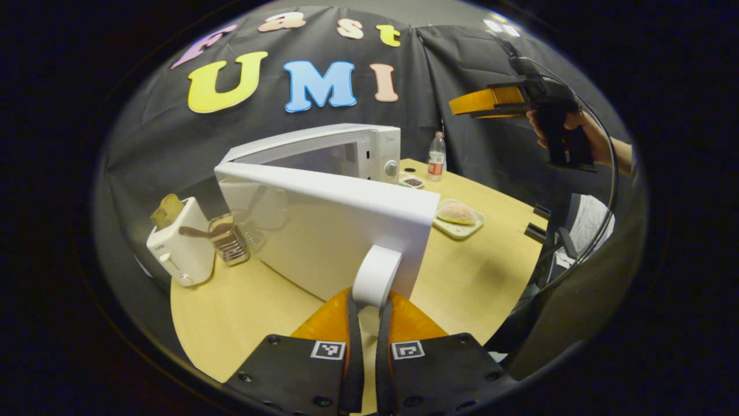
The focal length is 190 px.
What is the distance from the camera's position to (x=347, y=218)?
4.92 inches

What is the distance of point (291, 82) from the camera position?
1.780ft

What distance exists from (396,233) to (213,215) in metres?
0.734

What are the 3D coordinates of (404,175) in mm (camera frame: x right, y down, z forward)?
(153, -181, 767)

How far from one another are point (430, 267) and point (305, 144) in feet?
1.297

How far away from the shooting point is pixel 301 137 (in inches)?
12.82

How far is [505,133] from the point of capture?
0.742 m

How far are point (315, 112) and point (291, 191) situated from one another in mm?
760

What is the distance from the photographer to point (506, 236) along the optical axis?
43.7 centimetres

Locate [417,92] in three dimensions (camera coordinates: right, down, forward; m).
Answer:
(0.302, -0.850, 0.896)

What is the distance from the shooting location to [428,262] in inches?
15.26

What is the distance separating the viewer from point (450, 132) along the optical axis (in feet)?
3.003

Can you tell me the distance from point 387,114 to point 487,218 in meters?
0.806

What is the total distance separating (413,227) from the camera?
10.5 centimetres

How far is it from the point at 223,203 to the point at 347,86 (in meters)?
0.808

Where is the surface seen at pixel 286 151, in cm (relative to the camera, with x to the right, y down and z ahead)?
(-16.0, -13.3, 31.3)

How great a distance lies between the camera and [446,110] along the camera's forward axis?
34.87 inches

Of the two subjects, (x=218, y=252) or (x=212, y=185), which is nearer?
(x=218, y=252)

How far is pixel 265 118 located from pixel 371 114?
0.539 metres

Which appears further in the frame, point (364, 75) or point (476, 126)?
point (476, 126)

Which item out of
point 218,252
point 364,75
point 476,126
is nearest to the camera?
point 218,252

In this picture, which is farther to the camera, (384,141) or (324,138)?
(384,141)

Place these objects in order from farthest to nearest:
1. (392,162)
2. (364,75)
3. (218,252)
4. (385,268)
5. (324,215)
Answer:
(364,75), (392,162), (218,252), (324,215), (385,268)
